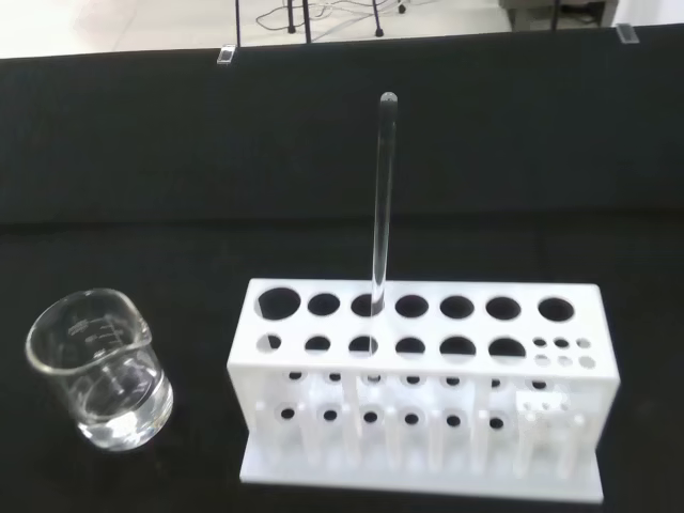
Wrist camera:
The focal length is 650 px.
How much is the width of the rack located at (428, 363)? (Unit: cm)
The rack located at (428, 363) is approximately 13.5 cm in width.

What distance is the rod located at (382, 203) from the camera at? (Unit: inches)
Looking through the camera, the rod located at (382, 203) is about 13.5 in away.

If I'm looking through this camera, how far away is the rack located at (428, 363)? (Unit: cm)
From the lens, the rack located at (428, 363) is about 38.2 cm away.

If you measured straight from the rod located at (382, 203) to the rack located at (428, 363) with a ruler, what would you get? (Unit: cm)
distance from the rod located at (382, 203) to the rack located at (428, 363) is roughly 10.3 cm

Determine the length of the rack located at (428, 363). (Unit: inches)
Based on the photo, the length of the rack located at (428, 363) is estimated at 8.9 in.

